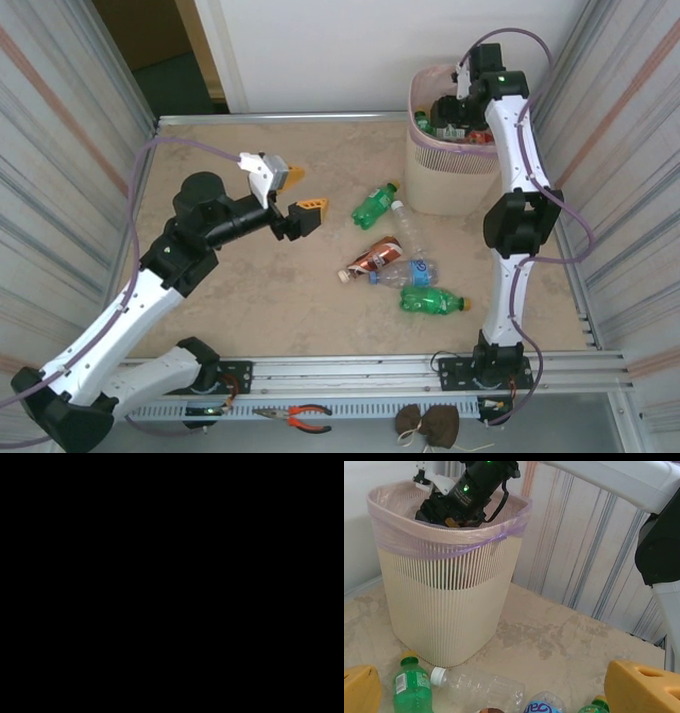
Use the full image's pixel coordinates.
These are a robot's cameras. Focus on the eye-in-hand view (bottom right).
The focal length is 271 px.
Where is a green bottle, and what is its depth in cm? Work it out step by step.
Pixel: (413, 702)
Endpoints: (392, 701), (432, 699)
Apparent size = √((432 - 392)² + (701 - 699)²) = 40 px
Physical size ≈ 6.0 cm
Depth = focal length · physical size / apparent size = 271 · 6.0 / 40 = 40.6 cm
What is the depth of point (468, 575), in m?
0.409
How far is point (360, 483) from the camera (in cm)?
67.6
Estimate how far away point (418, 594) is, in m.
0.444
